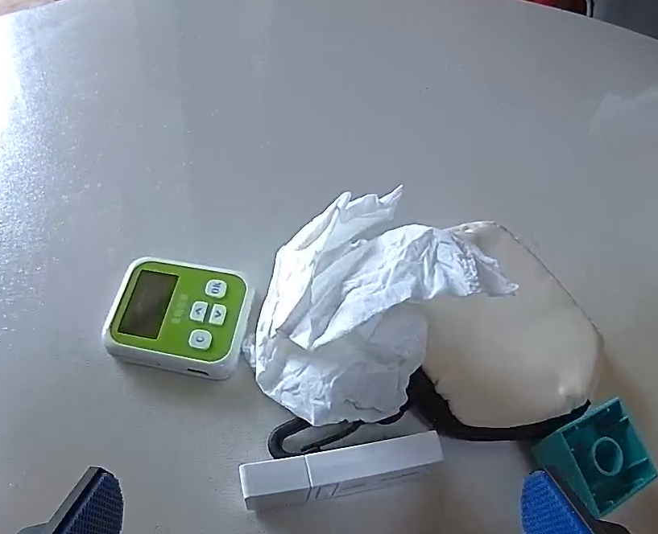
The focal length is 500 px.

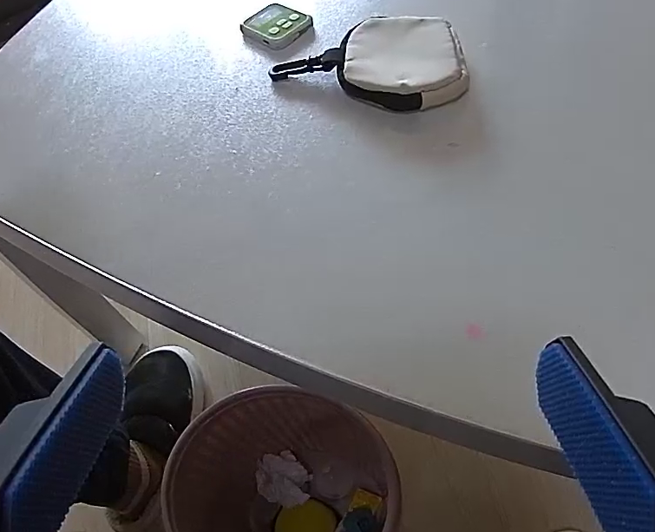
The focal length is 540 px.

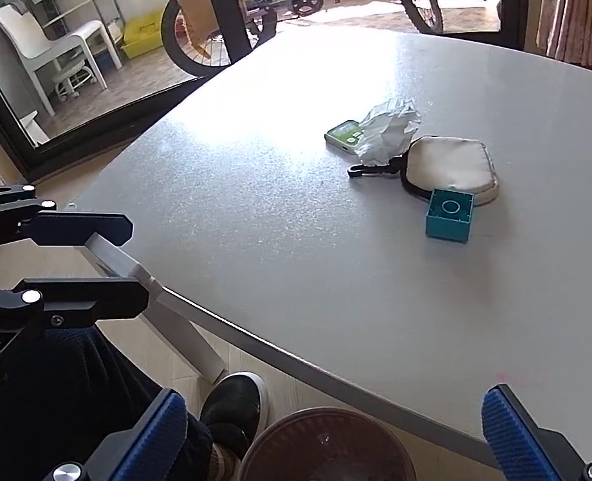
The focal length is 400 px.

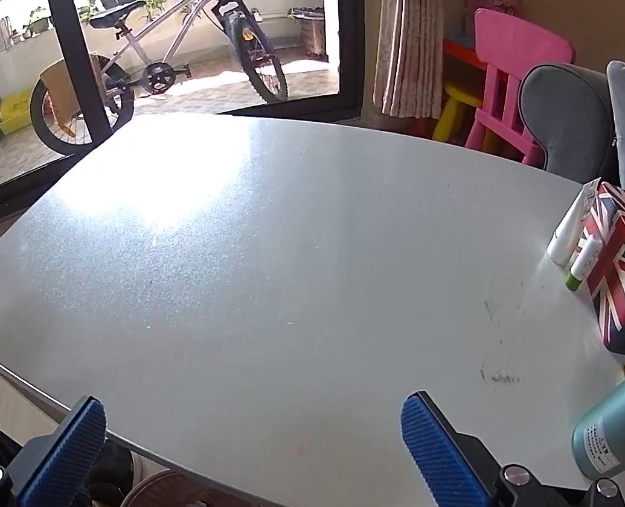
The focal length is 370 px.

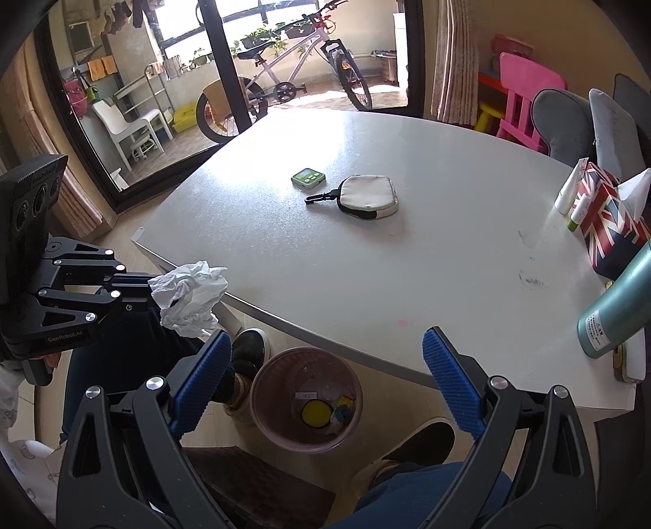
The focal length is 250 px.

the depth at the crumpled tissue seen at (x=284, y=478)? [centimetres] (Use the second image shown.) 60.5 cm
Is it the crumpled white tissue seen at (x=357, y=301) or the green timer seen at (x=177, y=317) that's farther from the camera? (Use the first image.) the green timer
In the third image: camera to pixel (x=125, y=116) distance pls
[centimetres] 148.1 cm
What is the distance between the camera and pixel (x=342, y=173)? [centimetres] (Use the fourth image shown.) 47.9 cm
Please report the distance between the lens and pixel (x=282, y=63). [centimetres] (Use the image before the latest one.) 237.4 cm
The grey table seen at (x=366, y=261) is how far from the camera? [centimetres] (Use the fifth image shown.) 27.4 cm
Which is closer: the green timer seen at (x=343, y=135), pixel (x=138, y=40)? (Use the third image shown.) the green timer seen at (x=343, y=135)
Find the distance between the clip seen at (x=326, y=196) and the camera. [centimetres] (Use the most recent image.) 33.4 cm
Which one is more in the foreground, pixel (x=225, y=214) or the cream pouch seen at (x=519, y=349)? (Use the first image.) the cream pouch seen at (x=519, y=349)
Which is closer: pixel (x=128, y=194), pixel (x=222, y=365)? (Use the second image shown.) pixel (x=128, y=194)
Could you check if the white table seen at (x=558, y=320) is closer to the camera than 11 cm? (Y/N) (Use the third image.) N
